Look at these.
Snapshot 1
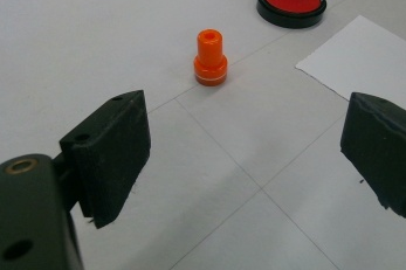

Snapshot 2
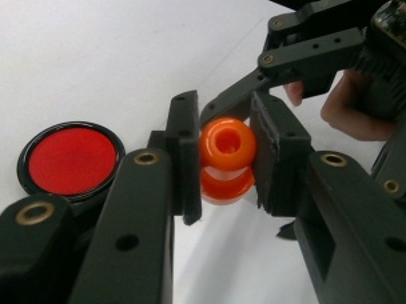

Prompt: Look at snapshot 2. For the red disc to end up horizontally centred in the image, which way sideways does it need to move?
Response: right

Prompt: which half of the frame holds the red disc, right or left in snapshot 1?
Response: right

